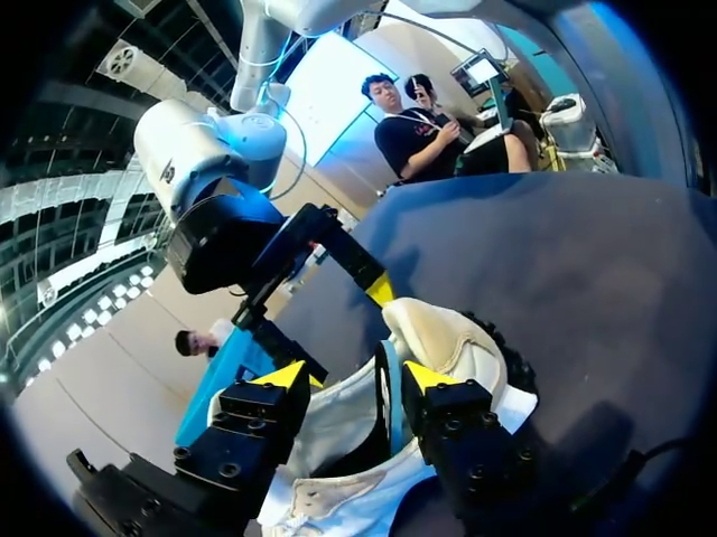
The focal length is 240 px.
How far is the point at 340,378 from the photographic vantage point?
0.326m

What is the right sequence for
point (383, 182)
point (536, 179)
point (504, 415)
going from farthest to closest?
point (383, 182) → point (536, 179) → point (504, 415)

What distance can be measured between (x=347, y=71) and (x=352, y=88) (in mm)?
148

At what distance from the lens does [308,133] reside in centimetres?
165.6

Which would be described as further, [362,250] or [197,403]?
[197,403]

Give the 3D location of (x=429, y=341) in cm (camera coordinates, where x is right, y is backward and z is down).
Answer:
(3.3, -9.9, 3.0)

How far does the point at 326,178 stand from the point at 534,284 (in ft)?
6.924

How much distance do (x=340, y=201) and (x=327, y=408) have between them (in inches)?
85.28

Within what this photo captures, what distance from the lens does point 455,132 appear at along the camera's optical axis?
3.287 ft

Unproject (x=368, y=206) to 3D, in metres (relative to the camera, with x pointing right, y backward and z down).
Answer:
(0.105, -2.119, -0.623)

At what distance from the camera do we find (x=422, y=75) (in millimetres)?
1068

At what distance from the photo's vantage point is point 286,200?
2.130m

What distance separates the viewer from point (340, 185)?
6.778ft

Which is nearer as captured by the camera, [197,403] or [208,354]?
[197,403]

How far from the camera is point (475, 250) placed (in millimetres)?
283

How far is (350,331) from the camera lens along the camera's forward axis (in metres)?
0.403

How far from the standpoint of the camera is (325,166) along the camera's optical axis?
1.931 metres

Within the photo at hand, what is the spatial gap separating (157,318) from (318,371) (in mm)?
2480

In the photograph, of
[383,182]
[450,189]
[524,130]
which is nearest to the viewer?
[450,189]

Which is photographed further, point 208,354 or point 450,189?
point 208,354

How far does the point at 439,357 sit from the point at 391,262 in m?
0.372

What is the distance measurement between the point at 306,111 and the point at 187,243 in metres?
1.901

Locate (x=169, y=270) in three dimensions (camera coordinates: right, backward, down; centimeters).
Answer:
(-208.0, -203.8, -4.3)
